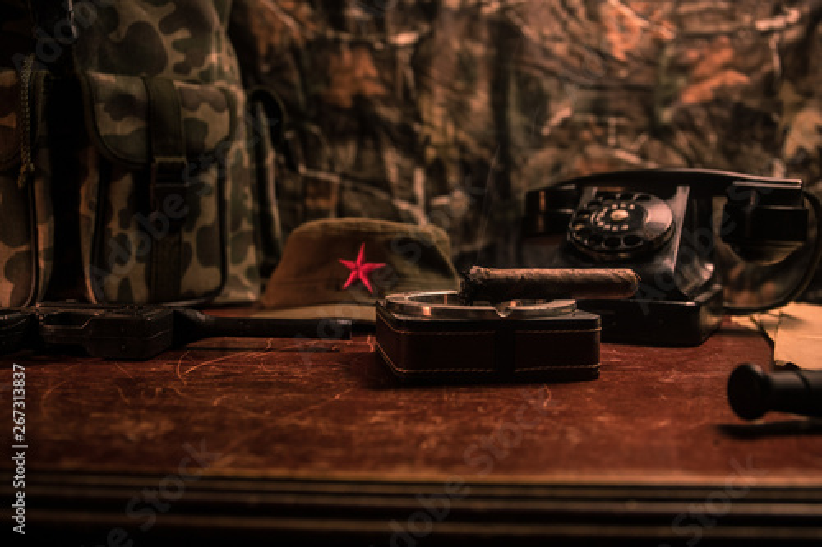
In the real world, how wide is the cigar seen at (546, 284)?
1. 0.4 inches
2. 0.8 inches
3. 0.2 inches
2.

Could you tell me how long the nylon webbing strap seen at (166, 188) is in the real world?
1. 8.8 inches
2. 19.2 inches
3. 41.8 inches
1.

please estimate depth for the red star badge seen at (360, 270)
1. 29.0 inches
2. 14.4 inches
1.

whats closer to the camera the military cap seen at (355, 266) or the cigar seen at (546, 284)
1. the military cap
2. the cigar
2.

